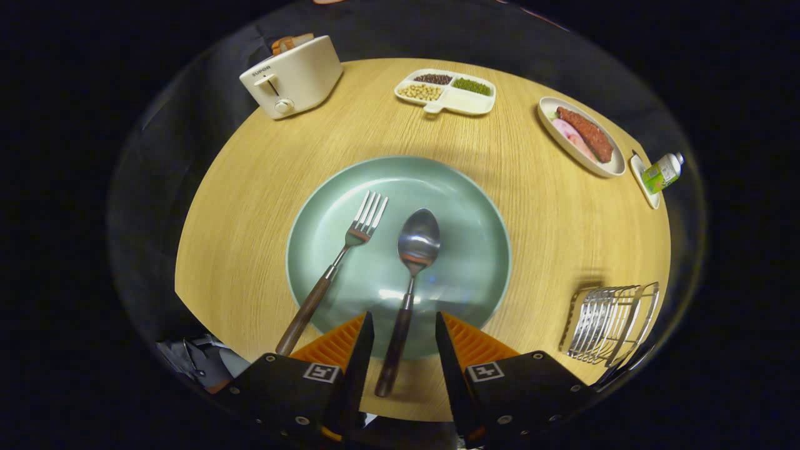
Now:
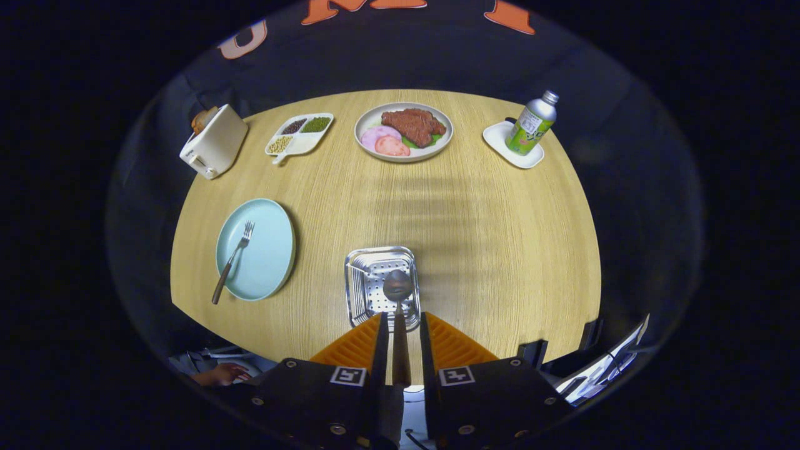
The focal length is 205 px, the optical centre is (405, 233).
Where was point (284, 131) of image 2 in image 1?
[418, 79]
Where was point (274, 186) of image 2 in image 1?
[425, 144]
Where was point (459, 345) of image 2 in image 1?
on the gripper
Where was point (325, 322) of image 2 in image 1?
hidden
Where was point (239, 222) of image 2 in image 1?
[346, 193]
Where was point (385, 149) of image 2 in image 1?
[580, 151]
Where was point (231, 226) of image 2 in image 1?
[327, 197]
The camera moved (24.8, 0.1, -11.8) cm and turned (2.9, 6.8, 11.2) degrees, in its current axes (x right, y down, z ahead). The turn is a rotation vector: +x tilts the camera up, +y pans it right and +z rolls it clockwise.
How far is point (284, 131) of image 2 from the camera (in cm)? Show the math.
In image 1: (418, 79)
Lens distortion: too large to triangulate
Depth ≈ 40.1 cm
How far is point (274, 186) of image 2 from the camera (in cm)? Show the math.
In image 1: (425, 144)
Lens distortion: too large to triangulate
Depth ≈ 35.9 cm
